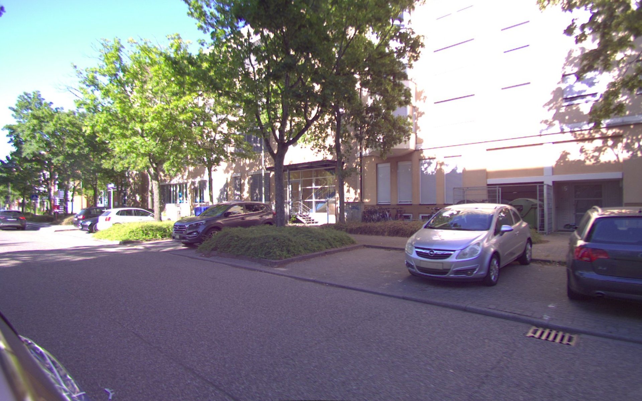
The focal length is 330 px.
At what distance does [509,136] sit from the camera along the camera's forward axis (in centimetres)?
1550

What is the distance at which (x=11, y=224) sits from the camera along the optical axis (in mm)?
23658

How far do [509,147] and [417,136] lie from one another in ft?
15.0

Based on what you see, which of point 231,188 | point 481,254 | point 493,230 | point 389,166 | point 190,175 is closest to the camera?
point 481,254

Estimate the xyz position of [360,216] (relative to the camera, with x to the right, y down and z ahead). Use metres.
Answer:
(2.51, 0.92, 18.74)

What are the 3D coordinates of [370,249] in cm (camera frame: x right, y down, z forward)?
(185, 163, 1120)

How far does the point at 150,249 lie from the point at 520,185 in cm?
1628

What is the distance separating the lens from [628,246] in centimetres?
430

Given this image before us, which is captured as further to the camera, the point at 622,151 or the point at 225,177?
the point at 225,177

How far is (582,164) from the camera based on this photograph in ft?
45.7

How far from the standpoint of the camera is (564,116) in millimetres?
14195

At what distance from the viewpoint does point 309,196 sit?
28.2 m

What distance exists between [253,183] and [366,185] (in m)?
11.3

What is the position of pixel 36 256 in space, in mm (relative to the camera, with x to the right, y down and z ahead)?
(-9019, 1807, 10775)

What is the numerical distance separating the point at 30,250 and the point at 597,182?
931 inches

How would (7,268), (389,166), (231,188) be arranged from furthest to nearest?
(231,188)
(389,166)
(7,268)

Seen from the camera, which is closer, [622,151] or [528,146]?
[622,151]

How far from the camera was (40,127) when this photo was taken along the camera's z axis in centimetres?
2802

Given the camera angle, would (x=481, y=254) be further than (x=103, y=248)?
No

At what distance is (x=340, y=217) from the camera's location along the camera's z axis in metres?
19.6

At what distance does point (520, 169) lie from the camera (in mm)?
15367

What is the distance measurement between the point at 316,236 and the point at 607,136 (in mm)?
12455

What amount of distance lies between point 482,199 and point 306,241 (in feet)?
30.3
